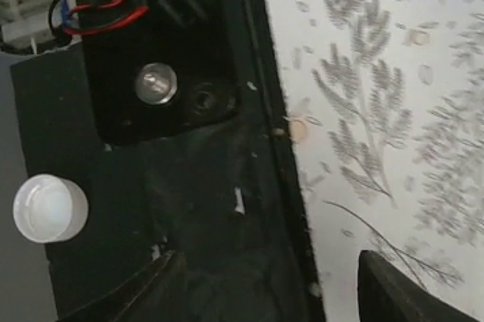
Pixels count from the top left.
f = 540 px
width of the white cap at 49,209	0.032 m
the white cap at 49,209 depth value	0.244 m
